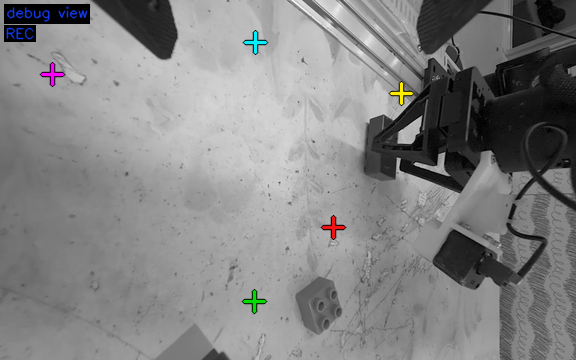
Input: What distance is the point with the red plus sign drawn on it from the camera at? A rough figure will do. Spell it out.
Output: Twenty-six centimetres
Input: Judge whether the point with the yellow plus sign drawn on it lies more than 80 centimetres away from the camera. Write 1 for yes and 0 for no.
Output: 0
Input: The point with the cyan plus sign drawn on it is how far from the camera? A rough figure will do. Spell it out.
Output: Twenty-two centimetres
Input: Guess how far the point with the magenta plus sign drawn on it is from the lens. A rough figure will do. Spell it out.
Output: Fifteen centimetres
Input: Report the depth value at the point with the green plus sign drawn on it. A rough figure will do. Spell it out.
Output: Twenty centimetres
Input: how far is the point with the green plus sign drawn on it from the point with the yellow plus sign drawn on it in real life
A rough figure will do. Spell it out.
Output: Thirty-one centimetres
